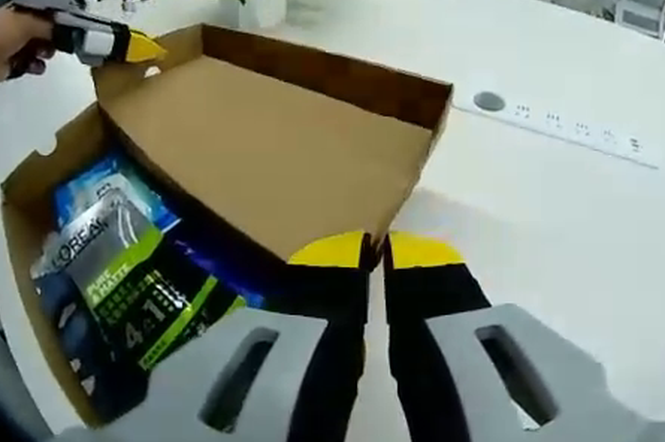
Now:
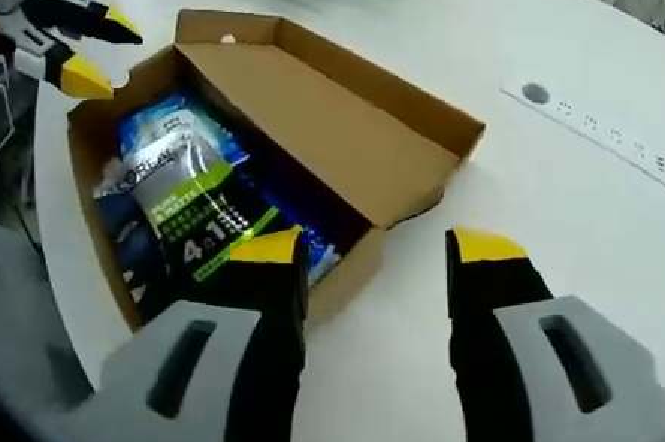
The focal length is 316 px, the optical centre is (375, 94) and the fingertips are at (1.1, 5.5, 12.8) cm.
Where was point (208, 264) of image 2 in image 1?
[152, 349]
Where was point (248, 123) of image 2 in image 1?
[172, 182]
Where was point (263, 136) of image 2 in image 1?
[188, 196]
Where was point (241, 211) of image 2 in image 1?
[177, 284]
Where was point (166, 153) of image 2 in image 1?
[97, 223]
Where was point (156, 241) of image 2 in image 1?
[95, 325]
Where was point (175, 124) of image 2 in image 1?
[107, 190]
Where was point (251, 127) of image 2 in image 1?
[175, 187]
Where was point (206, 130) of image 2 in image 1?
[137, 194]
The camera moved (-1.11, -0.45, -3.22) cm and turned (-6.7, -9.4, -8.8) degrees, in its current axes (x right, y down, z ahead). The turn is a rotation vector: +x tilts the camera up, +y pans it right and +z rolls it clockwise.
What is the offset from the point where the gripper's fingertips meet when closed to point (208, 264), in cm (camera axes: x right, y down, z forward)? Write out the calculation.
Match in image 1: (152, 349)
Lens distortion: too large to triangulate
Estimated depth: about 15.0 cm
Right of the camera: about -10.0 cm
Down from the camera: about 10.2 cm
Offset = (right, down, depth) - fingertips = (-10.0, 10.2, 15.0) - (1.1, 5.5, 12.8) = (-11.1, 4.7, 2.2) cm
If I closed now, would that point be between the fingertips? no
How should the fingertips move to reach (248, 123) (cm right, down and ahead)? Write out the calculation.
Match in image 1: (172, 182)
Lens distortion: too large to triangulate
Estimated depth: about 21.8 cm
Right of the camera: about -9.3 cm
Down from the camera: about 2.1 cm
Offset = (right, down, depth) - fingertips = (-9.3, 2.1, 21.8) - (1.1, 5.5, 12.8) = (-10.4, -3.4, 9.0) cm
If I closed now, would that point be between the fingertips? no
